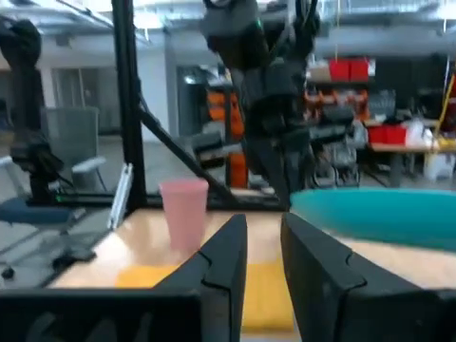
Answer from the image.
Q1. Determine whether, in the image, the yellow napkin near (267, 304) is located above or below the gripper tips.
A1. In the image, the yellow napkin near (267, 304) is below the gripper tips.

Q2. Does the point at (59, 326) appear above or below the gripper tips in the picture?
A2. The point at (59, 326) appears below the gripper tips in the picture.

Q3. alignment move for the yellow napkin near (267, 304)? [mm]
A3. For the TCP to aim directly at the yellow napkin, the required in-plane correction is 30 millimetres to the right and 218 millimetres down.

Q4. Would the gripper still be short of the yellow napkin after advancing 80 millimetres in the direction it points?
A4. Yes.

